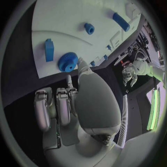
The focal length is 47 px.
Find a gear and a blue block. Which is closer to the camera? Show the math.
Gear: pixel (67, 62), depth ≈ 11.5 cm
Blue block: pixel (49, 49), depth ≈ 5.0 cm
Depths: 5.0 < 11.5
Answer: blue block
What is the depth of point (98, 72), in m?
1.15
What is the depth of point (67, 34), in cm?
6.6
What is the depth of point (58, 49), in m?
0.08
